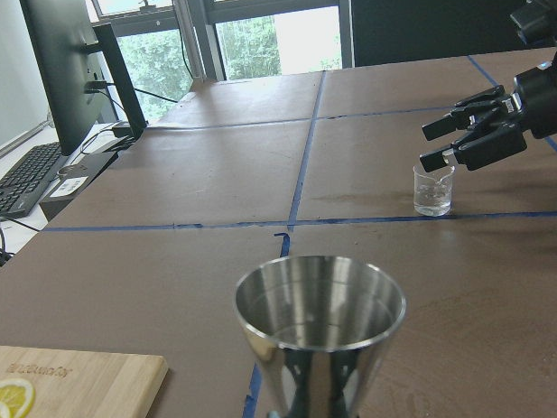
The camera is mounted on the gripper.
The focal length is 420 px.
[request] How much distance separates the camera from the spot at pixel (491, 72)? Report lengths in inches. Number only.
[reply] 39.3
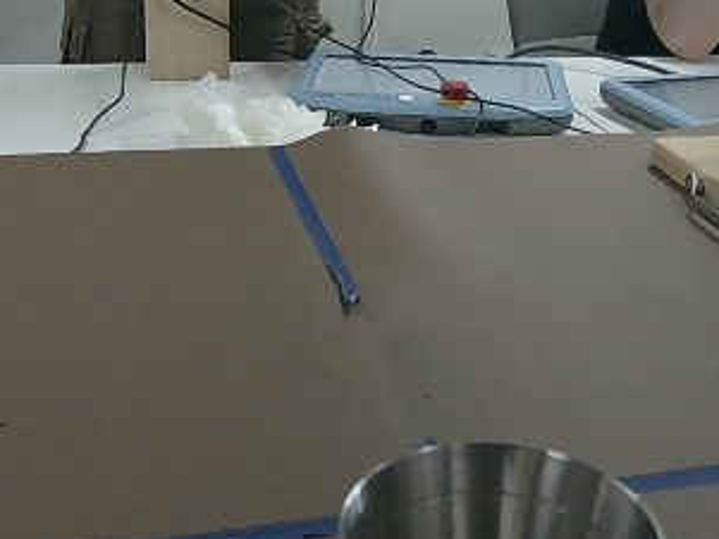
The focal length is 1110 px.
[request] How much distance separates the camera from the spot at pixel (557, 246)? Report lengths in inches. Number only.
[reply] 22.8
